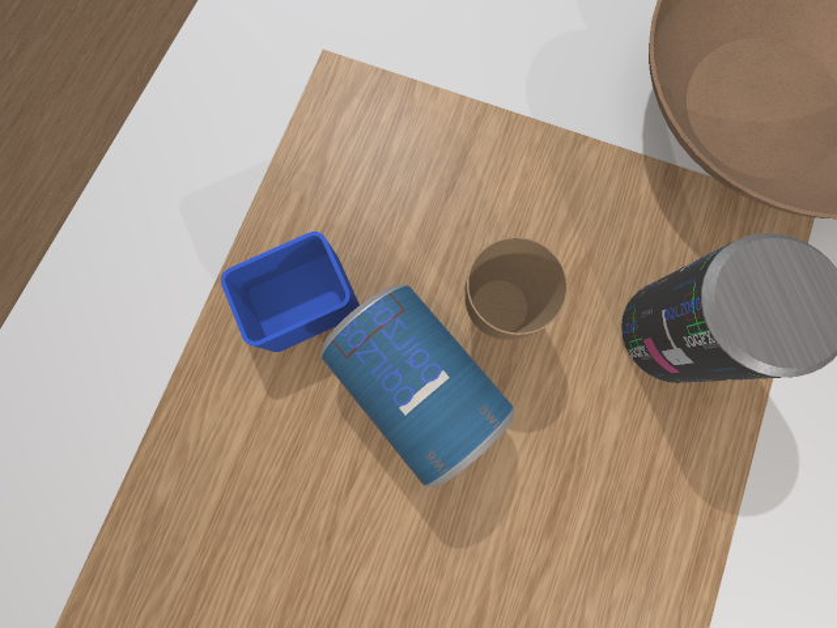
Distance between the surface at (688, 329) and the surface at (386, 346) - 16 centimeters
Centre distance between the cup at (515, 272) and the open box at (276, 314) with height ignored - 15 centimeters
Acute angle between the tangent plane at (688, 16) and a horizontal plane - 44 deg
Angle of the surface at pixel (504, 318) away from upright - 90 deg
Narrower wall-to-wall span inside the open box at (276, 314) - 5 centimeters
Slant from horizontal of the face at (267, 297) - 0 deg
